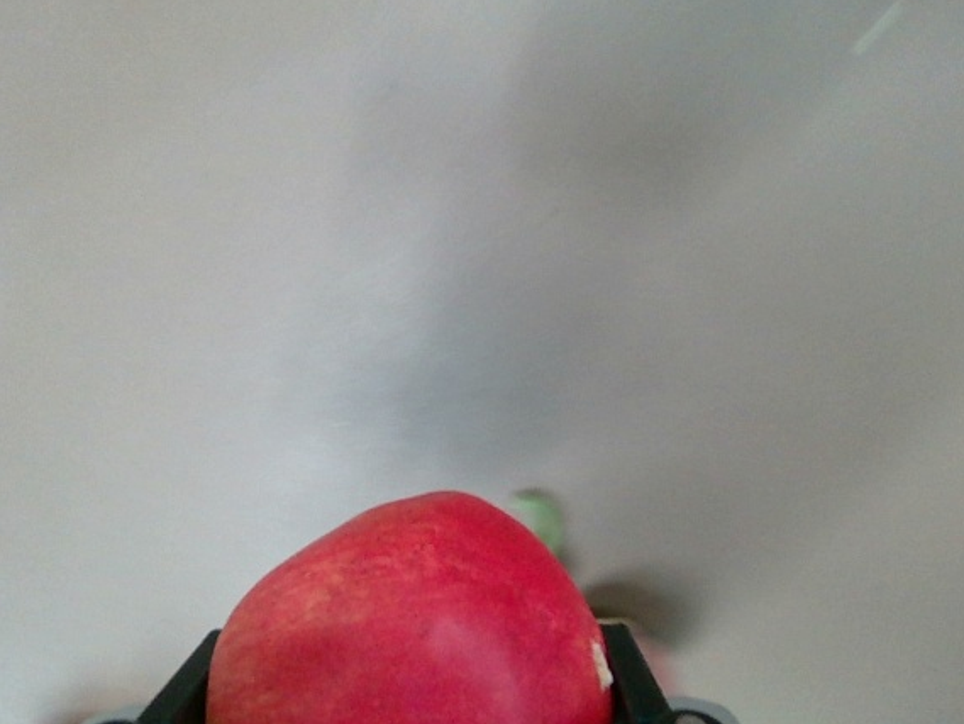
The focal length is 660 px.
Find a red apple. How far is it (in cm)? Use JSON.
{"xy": [415, 662], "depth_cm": 11.1}
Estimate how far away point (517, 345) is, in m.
0.291
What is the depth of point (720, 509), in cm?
32.6
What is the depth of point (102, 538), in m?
0.405
